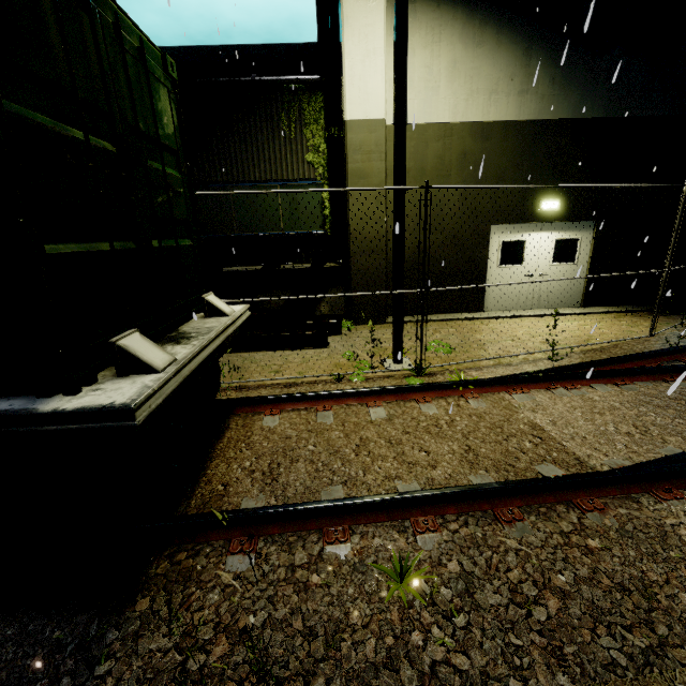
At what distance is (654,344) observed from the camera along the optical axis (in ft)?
22.2

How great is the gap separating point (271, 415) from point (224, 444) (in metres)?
0.73

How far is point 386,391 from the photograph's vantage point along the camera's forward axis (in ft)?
16.0

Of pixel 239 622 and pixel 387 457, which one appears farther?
pixel 387 457

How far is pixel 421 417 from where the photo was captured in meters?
4.44

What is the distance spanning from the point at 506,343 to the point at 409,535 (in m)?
6.10

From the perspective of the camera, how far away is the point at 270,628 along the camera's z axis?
2.16 metres

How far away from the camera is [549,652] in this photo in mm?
2033

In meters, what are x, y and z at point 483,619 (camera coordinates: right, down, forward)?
(0.90, 1.76, 2.19)

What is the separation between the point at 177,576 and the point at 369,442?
2.20 meters

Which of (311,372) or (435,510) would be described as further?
(311,372)

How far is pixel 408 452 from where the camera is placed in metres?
3.75

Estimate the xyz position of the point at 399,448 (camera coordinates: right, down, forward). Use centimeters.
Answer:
(63, 118, 383)

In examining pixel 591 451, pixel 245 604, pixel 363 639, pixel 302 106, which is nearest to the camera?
pixel 363 639

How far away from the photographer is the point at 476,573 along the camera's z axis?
2426 mm

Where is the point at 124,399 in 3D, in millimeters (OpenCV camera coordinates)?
(-1249, 322, 1964)

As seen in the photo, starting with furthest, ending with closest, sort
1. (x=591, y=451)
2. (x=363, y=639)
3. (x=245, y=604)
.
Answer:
1. (x=591, y=451)
2. (x=245, y=604)
3. (x=363, y=639)

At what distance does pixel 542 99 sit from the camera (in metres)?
8.66

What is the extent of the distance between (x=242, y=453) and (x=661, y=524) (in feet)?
12.6

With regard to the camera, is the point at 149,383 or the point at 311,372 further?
the point at 311,372

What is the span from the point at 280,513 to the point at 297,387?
2953 mm

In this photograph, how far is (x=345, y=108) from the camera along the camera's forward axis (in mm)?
8141

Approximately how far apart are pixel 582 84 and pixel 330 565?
11830 mm
